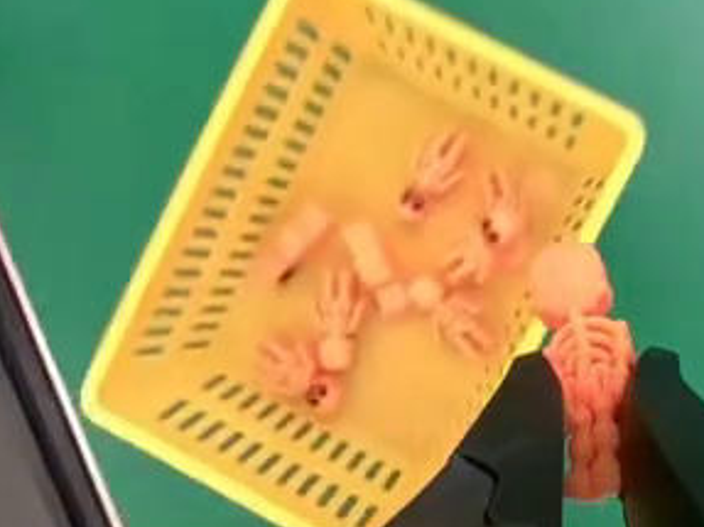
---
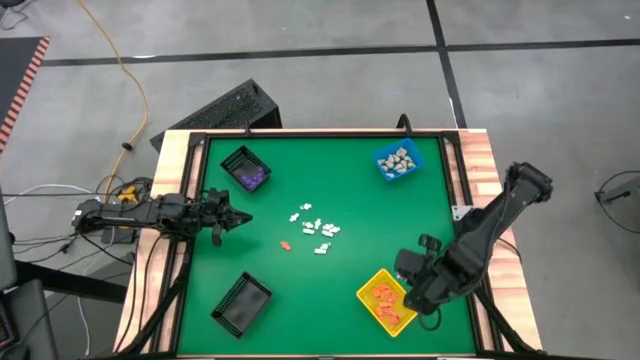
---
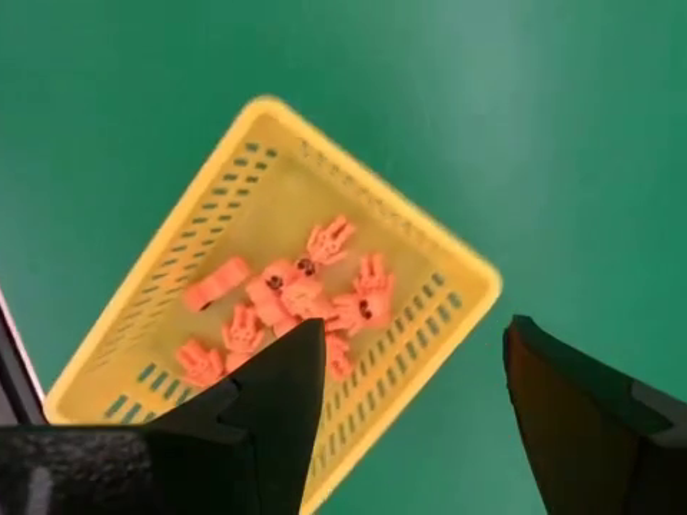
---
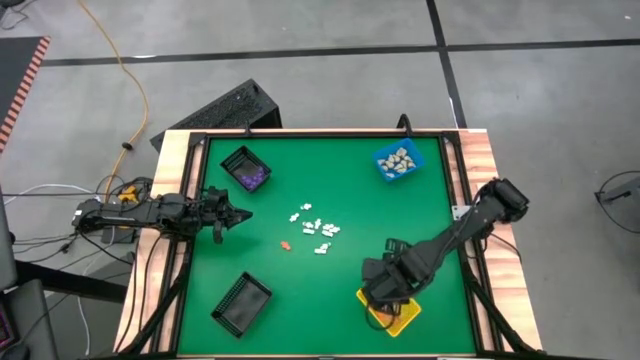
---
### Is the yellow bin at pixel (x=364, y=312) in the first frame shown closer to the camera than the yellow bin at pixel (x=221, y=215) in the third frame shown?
No

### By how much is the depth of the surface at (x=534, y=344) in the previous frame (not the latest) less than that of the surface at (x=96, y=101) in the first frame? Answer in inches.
8.9in

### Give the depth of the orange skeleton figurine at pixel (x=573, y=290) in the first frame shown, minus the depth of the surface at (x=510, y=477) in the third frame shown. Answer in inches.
-5.8in

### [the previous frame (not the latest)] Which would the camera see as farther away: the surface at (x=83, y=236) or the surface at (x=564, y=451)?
The surface at (x=83, y=236)

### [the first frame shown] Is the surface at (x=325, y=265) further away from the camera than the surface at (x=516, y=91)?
Yes

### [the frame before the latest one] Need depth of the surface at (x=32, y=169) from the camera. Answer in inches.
8.8in

